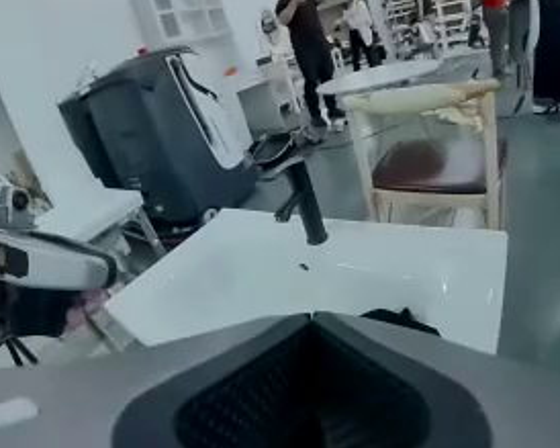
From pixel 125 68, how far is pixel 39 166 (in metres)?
0.83

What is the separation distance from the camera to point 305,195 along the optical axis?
1.898ft

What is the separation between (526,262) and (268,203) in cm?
149.3

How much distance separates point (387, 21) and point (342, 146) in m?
3.61

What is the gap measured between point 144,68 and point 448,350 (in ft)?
5.91

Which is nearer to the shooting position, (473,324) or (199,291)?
(473,324)

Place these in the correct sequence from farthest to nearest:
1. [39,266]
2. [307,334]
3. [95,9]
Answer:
[95,9], [39,266], [307,334]

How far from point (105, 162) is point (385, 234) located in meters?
1.96

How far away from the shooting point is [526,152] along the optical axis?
4.799ft

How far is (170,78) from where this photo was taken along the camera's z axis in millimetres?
1596

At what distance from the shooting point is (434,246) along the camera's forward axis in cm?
50.2

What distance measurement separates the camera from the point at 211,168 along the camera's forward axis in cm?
189.3

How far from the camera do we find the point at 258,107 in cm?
341.8

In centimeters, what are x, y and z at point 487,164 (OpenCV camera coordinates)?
(47.0, -12.0, 60.2)

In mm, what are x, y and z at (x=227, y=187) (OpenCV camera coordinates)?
(-343, -235, 2009)

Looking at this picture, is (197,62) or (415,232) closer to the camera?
(415,232)

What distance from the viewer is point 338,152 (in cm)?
242.2

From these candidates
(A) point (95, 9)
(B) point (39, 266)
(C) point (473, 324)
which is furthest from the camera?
(A) point (95, 9)

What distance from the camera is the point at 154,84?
5.023ft

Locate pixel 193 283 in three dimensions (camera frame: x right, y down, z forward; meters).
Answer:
(-0.200, 0.139, 0.720)

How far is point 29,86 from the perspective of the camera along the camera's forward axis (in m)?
1.50

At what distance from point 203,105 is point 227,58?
1.94 m

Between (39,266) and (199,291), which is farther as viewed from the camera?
(199,291)
